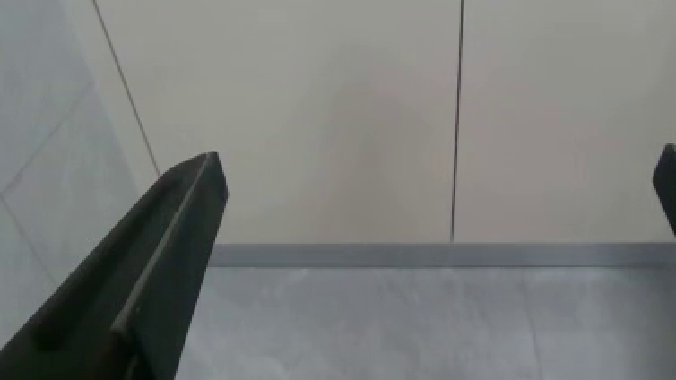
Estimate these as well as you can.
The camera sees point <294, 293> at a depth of 100.8cm.
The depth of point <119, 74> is 74.5cm.
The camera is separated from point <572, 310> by 90.1cm.
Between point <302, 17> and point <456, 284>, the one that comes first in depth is point <302, 17>.
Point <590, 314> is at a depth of 89.3cm.
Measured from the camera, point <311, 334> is 93.6cm away.
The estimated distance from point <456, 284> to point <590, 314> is 22.3cm.
